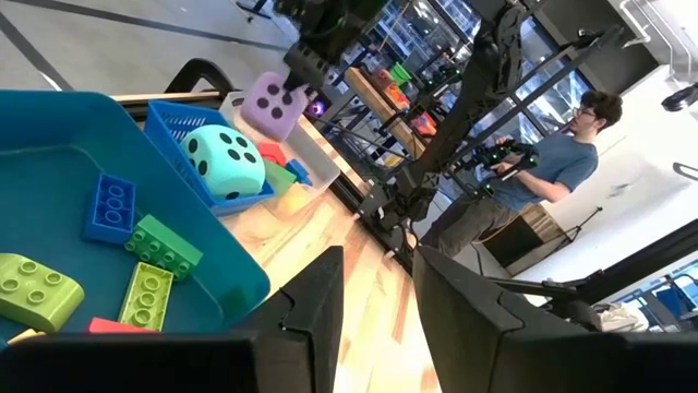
**Question:** Quick check: fingertips to the teal dice located at 224,156, along the approach axis, how far? In inches, please.
**Answer:** ~11.6 inches

**Question:** Is the blue basket located at 176,119 within a radius of 32 inches around the gripper fingertips? Return a boolean.
**Answer:** true

**Question:** How far ahead of the fingertips is the blue tray located at 71,137, measured along the gripper's pointing direction? In inches, please.
**Answer:** ~9.6 inches

**Question:** Looking at the image, how far left or right of the fingertips is the teal dice located at 224,156? In inches, please.
**Answer:** 6.1 inches to the left

**Question:** Need the left-right offset of the blue tray located at 71,137 wrt the fingertips. In inches, please.
**Answer:** 11.2 inches to the left

